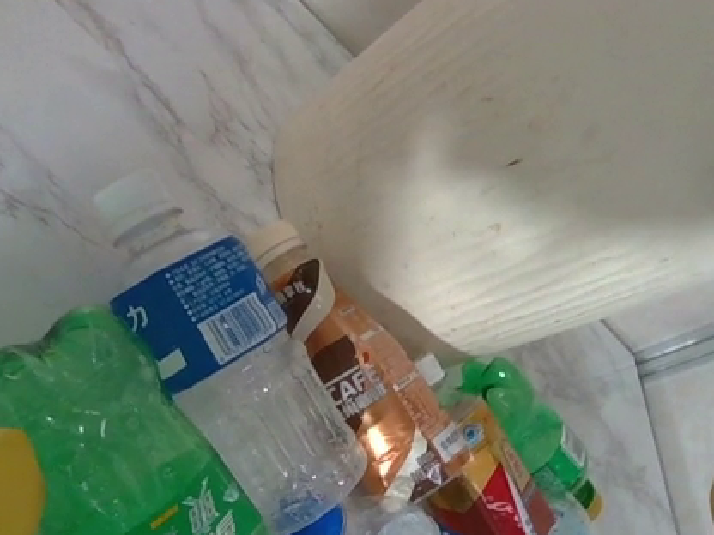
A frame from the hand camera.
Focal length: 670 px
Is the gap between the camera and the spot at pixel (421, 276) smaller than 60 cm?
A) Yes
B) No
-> A
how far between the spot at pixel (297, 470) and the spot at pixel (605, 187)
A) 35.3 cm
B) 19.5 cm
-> B
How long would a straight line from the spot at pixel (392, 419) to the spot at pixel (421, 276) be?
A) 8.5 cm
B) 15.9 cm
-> A
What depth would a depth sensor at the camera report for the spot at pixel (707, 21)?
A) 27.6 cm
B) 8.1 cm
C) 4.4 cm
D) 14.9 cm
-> A
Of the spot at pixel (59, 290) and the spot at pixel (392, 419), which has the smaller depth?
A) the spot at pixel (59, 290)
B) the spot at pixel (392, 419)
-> A
